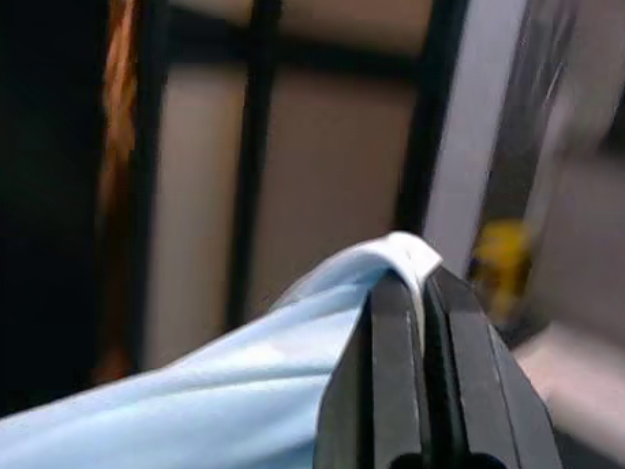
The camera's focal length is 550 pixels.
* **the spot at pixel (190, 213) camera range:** 79 centimeters.
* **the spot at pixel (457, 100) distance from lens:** 99 centimeters.
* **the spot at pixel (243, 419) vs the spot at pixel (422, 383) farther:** The spot at pixel (243, 419).
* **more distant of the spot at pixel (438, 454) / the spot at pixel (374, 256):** The spot at pixel (374, 256).
